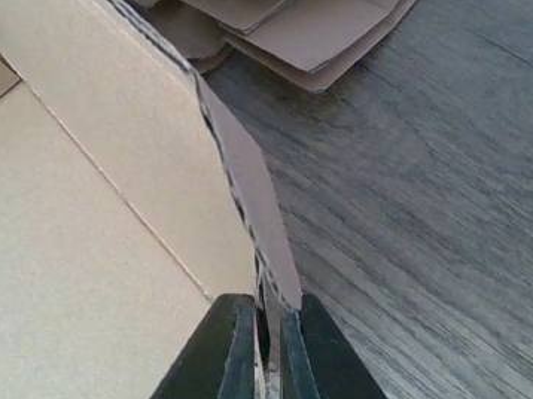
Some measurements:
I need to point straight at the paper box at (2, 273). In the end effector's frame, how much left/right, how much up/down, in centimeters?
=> 11.8 centimetres to the left / 10.3 centimetres down.
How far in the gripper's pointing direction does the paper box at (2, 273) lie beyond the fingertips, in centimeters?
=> 13.4 centimetres.
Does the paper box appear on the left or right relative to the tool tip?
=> Left.
